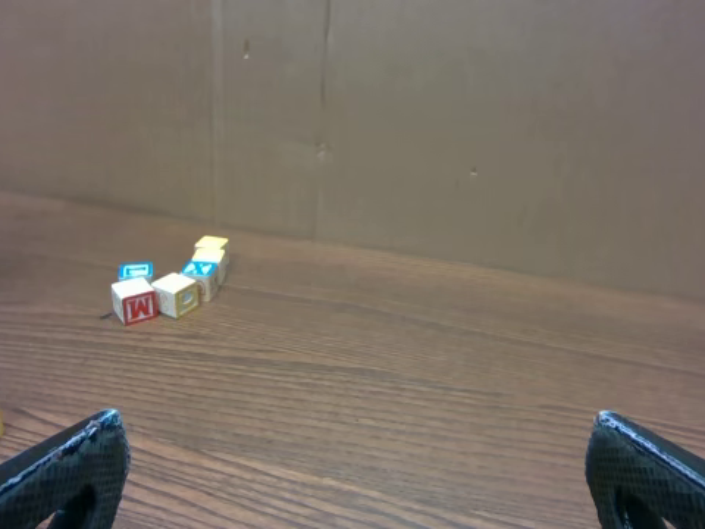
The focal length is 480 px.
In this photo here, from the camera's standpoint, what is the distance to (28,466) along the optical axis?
0.227 ft

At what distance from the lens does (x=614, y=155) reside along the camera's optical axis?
1.756ft

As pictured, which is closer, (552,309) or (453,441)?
(453,441)

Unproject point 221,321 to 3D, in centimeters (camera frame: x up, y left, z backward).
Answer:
(-5.4, 12.6, -45.8)

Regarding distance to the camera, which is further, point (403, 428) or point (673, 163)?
point (673, 163)

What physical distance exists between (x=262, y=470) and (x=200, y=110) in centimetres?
47.5

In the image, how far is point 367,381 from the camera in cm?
39.6

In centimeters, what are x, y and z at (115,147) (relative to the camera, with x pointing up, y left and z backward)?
(16.4, 33.2, -66.5)

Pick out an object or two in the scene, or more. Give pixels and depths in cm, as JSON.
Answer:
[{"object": "cardboard wall", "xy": [476, 118], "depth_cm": 55.1}]

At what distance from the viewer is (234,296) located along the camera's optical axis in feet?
1.65

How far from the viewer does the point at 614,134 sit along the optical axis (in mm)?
527

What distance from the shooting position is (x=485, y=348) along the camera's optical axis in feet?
1.48

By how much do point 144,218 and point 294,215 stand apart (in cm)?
21.8

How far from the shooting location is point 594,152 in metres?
0.54

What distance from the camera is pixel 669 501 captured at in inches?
2.81

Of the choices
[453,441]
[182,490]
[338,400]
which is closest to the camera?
[182,490]

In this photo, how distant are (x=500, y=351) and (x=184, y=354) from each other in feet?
0.94

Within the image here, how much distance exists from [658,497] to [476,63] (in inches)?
20.95
